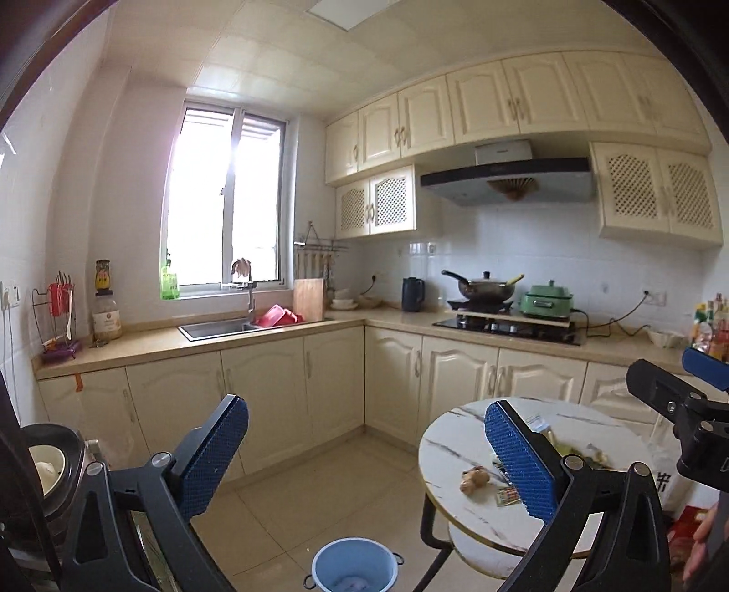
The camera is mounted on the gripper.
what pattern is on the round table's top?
marble-style veining
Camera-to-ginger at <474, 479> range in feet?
Somewhere near 1.3 ft.
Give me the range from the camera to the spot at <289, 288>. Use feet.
About 6.0 ft from the camera.
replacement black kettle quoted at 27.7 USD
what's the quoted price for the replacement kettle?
27.7 USD
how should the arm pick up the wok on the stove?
by its handle, keeping it level
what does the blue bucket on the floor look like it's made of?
It looks like it's made of plastic.
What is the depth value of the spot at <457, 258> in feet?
It's 5.6 ft away.
